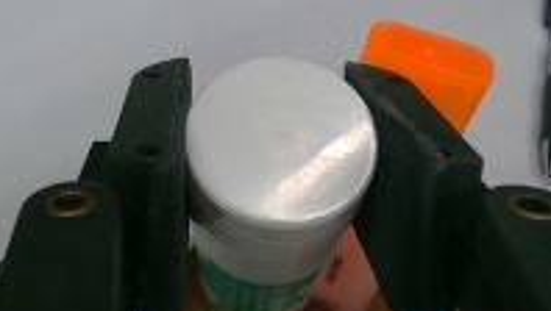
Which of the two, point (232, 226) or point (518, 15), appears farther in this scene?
point (518, 15)

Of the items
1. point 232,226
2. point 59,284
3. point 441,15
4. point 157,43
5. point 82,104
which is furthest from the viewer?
point 441,15

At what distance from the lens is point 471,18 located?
306 mm

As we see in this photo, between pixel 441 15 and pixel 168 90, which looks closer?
pixel 168 90

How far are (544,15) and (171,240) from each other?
29.5 cm

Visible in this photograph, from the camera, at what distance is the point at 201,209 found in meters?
0.094

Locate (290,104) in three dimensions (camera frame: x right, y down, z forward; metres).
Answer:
(0.002, -0.008, 0.098)

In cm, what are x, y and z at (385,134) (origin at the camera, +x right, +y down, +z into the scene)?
(1.7, -0.3, 9.6)

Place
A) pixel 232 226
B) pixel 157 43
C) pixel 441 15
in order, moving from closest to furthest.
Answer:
pixel 232 226
pixel 157 43
pixel 441 15

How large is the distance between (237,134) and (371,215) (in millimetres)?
26

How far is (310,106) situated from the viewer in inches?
3.86

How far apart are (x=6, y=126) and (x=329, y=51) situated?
0.460ft

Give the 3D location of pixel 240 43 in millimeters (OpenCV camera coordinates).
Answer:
(-16, -49, 261)

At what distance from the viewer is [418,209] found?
0.279ft

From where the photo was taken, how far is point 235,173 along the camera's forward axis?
0.091 meters

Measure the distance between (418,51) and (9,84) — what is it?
17.6cm

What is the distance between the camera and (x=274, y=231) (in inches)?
3.51

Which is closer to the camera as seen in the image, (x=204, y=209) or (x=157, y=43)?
(x=204, y=209)

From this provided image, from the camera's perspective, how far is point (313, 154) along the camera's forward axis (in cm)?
9.4

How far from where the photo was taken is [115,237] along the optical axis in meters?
0.068

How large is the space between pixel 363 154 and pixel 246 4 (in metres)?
0.191

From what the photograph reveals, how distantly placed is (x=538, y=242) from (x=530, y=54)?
26.0 centimetres

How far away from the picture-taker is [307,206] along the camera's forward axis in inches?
3.52
